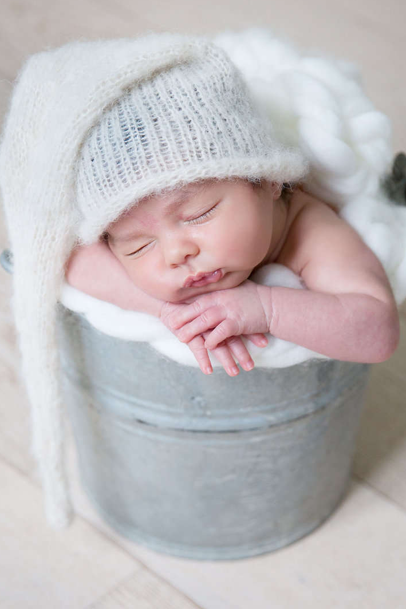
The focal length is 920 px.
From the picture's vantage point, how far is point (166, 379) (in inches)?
31.3

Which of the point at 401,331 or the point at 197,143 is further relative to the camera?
the point at 401,331

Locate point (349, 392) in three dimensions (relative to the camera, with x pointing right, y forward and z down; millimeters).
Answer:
(140, 878, 85)

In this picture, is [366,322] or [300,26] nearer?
[366,322]

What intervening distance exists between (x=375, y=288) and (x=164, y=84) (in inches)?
9.4

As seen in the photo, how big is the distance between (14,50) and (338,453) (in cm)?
109

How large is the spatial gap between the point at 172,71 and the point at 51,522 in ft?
1.68

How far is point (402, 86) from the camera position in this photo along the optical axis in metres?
1.61

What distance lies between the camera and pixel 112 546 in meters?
0.99

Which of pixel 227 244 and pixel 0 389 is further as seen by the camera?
pixel 0 389

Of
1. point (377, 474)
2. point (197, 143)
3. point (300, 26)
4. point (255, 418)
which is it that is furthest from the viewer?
point (300, 26)

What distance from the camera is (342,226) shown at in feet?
2.66

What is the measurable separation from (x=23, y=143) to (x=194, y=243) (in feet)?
0.57

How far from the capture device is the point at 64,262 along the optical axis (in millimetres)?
768

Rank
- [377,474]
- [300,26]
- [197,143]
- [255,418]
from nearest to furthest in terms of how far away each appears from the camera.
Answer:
[197,143], [255,418], [377,474], [300,26]

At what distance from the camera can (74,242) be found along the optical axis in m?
0.77

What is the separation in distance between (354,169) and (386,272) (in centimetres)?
10

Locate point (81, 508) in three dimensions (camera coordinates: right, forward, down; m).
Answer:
(-0.14, 1.03, 0.23)

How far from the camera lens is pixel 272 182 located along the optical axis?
2.48ft

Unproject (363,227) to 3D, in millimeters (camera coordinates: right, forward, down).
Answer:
(144, 819, -69)

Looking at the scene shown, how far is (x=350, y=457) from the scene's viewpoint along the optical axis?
0.98m

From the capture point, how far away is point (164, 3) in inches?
71.0

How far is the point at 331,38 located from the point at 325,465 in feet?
3.38
